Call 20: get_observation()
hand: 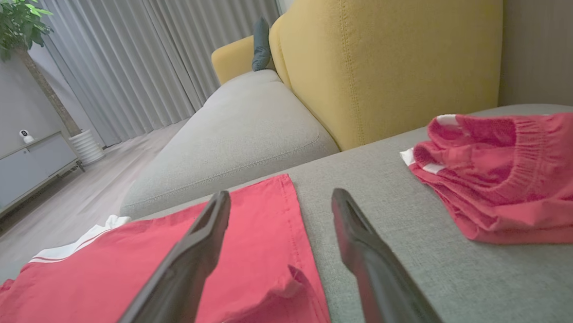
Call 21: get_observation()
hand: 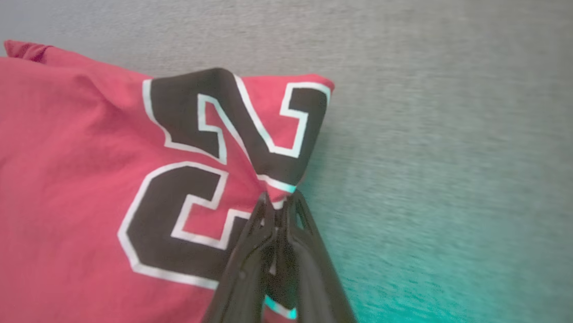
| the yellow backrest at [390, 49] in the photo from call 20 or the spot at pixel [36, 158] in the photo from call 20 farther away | the spot at pixel [36, 158] in the photo from call 20 |
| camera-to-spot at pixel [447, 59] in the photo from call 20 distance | 0.5 m |
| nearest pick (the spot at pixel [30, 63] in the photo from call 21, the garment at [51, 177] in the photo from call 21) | the garment at [51, 177] in the photo from call 21 |
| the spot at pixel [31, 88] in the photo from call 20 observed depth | 2.7 m |
